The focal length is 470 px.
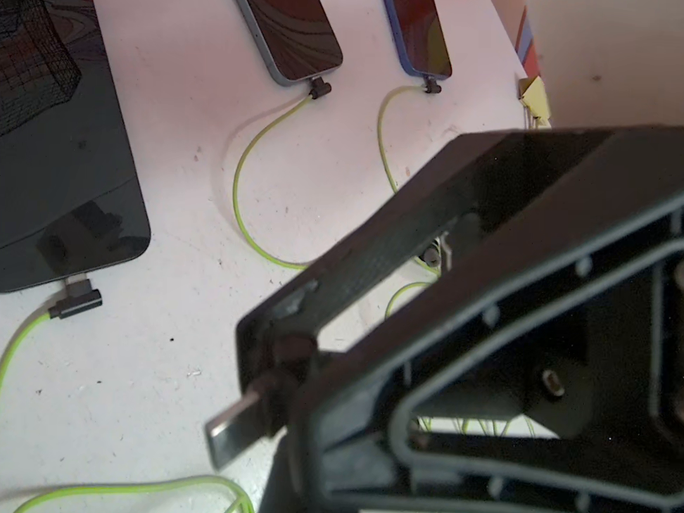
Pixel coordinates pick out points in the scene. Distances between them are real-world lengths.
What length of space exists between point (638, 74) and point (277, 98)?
0.221 m

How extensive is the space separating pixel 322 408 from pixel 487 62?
528 mm

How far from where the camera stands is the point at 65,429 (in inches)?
7.27

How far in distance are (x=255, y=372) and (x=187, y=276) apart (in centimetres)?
15.6

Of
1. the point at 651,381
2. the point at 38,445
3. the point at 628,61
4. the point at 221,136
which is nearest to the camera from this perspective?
the point at 651,381

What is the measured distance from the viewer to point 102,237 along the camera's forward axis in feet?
0.655

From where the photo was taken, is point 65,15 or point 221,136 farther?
point 221,136

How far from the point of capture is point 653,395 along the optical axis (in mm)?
83

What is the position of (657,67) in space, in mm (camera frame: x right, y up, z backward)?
(69, 40, -107)

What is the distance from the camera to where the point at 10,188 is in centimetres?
17.8

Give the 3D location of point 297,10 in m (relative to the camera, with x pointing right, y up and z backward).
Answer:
(-0.032, 0.161, -0.312)

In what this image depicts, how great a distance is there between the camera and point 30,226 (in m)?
0.181

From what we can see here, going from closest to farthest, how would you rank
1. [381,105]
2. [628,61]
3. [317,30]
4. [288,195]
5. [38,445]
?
[628,61], [38,445], [288,195], [317,30], [381,105]

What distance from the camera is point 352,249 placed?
0.094 meters

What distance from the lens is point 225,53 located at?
0.890 feet

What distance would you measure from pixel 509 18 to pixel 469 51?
164mm

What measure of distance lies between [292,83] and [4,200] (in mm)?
183

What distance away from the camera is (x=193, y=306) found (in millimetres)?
231

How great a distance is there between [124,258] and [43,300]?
0.035 m

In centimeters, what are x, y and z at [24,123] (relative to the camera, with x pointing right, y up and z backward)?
(-13.5, 5.3, -18.4)

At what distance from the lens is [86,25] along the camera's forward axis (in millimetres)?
208

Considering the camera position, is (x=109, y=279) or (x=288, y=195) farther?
(x=288, y=195)

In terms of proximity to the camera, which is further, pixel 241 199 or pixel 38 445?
pixel 241 199
